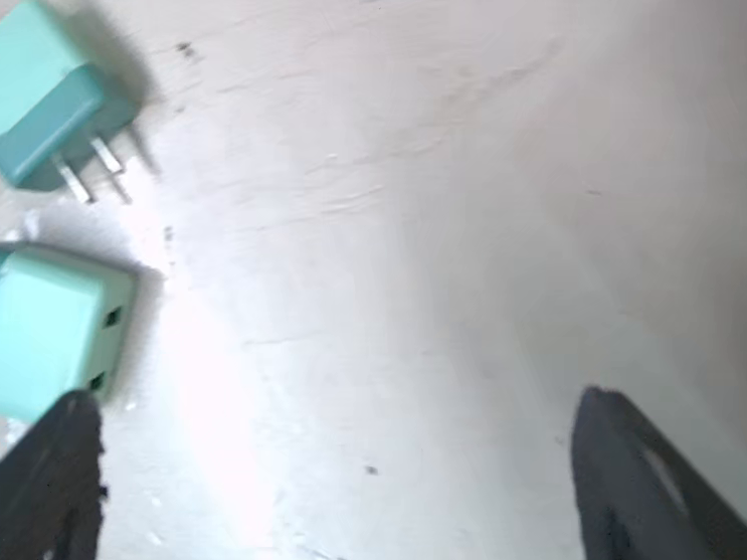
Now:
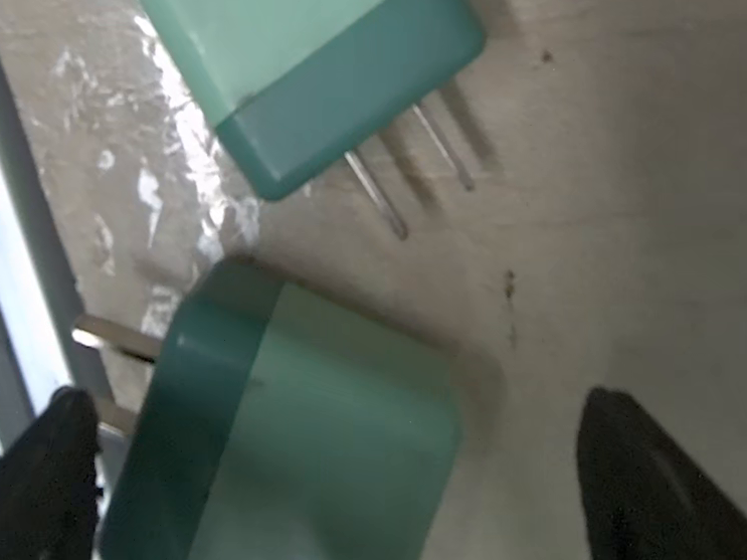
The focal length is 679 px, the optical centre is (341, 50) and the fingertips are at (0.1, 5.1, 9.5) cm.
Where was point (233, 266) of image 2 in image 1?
[16, 242]
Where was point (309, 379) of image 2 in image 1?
[29, 275]
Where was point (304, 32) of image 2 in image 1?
[22, 105]
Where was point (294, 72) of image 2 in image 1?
[18, 124]
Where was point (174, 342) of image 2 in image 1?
out of view
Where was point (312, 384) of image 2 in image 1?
[31, 277]
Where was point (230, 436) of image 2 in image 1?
out of view
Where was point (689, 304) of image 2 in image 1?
[261, 228]
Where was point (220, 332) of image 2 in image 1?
out of view
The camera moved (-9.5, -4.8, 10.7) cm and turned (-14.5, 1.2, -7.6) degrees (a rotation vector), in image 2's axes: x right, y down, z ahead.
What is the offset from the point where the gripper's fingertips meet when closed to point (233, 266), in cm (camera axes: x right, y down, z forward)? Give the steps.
Same point in image 1: (16, 242)
Lens distortion: small
With the camera's turn undone = (16, 242) rotated by (14.5, -1.2, 7.6) degrees = (-2, 23)
Disparity in y = 23 - 266 = -243 px
Pixels from centre = 23 - 50 = -27 px
Depth = (focal length * move down - pixels from centre * move ahead) / disparity = (679 * (-4.8) - (-27) * 10.7) / (-243) = (-3259.2 - (-288.9)) / (-243) = -2970.3 / (-243) = 12.2 cm
Right of the camera: about -1.9 cm
Down from the camera: about 3.6 cm
Offset = (right, down, depth) - fingertips = (-1.9, 3.6, 12.2) - (0.1, 5.1, 9.5) = (-2.0, -1.5, 2.7) cm
Between the fingers? no
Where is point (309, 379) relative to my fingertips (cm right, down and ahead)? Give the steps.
Same point in image 1: (29, 275)
Lens distortion: small
With the camera's turn undone = (29, 275) rotated by (14.5, -1.2, 7.6) degrees = (10, 55)
Disparity in y = 55 - 379 = -324 px
Pixels from centre = 55 - 50 = 5 px
Depth = (focal length * move down - pixels from centre * move ahead) / disparity = (679 * (-4.8) - 5 * 10.7) / (-324) = (-3259.2 - 53.5) / (-324) = -3312.7 / (-324) = 10.2 cm
Right of the camera: about -0.5 cm
Down from the camera: about 4.6 cm
Offset = (right, down, depth) - fingertips = (-0.5, 4.6, 10.2) - (0.1, 5.1, 9.5) = (-0.6, -0.5, 0.7) cm
Between the fingers? maybe
